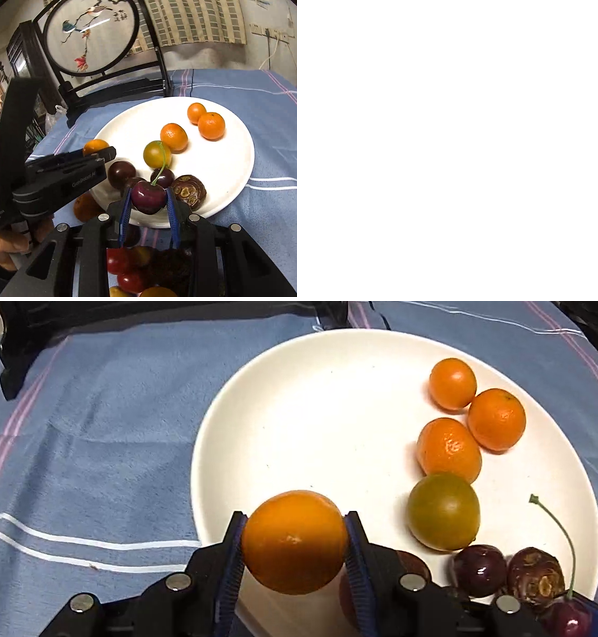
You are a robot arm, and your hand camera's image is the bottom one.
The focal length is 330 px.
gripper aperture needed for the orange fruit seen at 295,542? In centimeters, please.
3.4
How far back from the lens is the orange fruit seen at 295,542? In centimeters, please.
9.4
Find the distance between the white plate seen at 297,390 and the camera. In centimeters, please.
21.6
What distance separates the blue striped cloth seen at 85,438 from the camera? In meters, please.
0.201
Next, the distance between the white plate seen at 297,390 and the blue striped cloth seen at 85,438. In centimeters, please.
15.8
